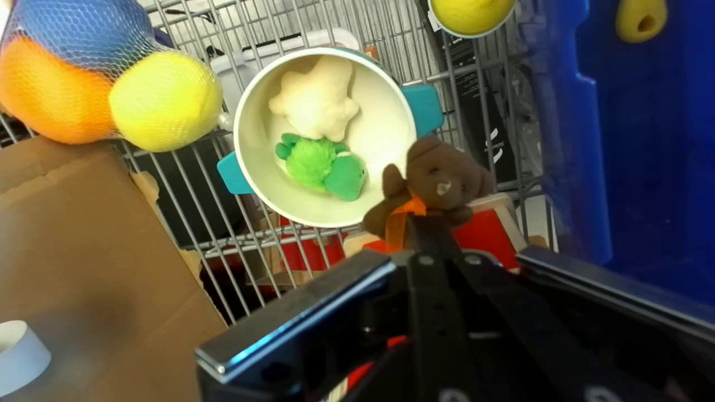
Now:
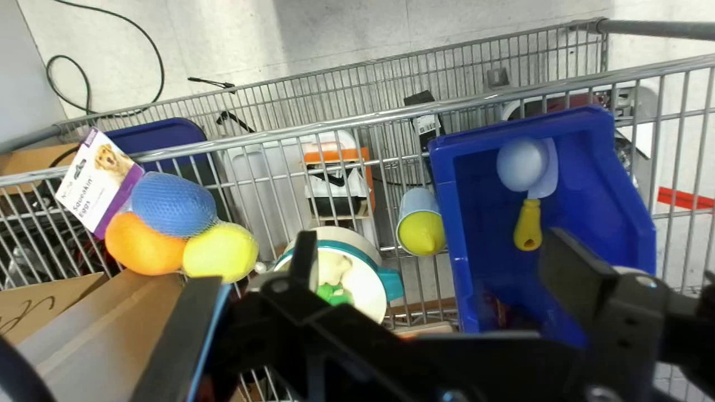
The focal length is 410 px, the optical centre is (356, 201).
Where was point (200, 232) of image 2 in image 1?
[131, 63]
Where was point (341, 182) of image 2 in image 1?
hidden
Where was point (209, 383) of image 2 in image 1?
on the gripper
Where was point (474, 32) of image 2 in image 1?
out of view
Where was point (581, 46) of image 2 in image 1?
out of view
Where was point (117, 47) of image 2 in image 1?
out of view
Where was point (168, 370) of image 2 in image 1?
on the gripper
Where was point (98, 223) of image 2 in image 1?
out of view
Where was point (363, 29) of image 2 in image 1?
out of view
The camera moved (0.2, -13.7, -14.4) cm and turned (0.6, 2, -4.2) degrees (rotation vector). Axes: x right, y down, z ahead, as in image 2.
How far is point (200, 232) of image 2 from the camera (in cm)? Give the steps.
Match in image 1: (131, 63)
Lens distortion: small
Corrected for the turn = (131, 63) rotated by (-0.6, -2, 4.2) degrees = (124, 48)
Disparity in y = 48 − 232 = -184 px
Pixels from centre = 48 − 201 = -153 px
Depth = (focal length × move down − pixels from centre × move ahead) ÷ disparity = (410 × (-13.7) − (-153) × (-14.4)) ÷ (-184) = (-5617 − 2203.2) ÷ (-184) = -7820.2 ÷ (-184) = 42.5 cm
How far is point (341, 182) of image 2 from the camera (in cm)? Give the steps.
Match in image 1: hidden, so can't triangulate
Estimated depth ≈ 82.1 cm
